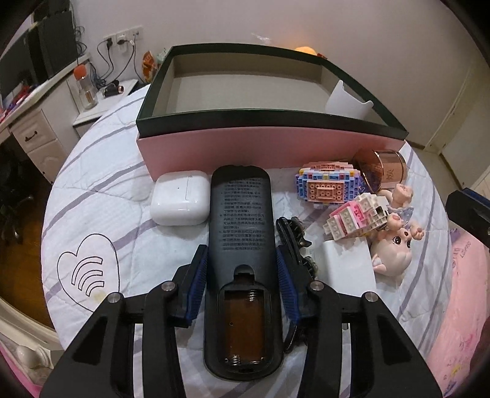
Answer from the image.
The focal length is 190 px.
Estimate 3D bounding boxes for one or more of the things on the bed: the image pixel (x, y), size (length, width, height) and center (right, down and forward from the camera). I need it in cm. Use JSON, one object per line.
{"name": "colorful building block toy", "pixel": [367, 212], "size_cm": [5.3, 2.3, 3.9], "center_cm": [8.0, 1.7, 12.0]}

